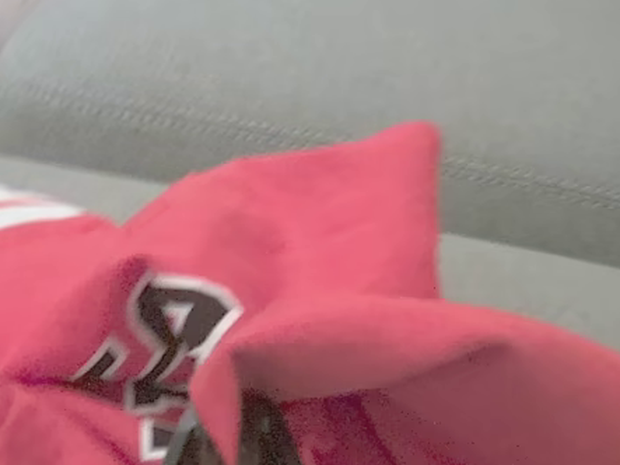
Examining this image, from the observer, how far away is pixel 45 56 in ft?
1.518

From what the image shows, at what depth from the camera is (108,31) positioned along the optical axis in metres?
0.481

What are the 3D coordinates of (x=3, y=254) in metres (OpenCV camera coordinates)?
(-0.090, 0.006, 0.195)

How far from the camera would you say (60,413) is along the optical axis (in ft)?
0.487

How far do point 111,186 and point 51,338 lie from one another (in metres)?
0.146

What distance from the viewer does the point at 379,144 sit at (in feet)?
0.731

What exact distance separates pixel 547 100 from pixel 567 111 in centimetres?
1.4

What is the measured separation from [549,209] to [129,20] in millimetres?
300

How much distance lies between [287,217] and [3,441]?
0.099m

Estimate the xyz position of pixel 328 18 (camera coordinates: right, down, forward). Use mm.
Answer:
(10, -143, 513)

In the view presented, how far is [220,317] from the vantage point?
5.85 inches

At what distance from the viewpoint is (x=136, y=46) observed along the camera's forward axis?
467 millimetres

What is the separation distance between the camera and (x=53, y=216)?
0.214 m

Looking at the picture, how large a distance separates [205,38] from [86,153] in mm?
111

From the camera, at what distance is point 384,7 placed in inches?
21.09

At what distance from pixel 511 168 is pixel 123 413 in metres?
0.339

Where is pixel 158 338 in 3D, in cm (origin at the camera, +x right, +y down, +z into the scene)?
(-3.6, 2.5, 16.0)

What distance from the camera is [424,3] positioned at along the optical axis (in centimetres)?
55.2
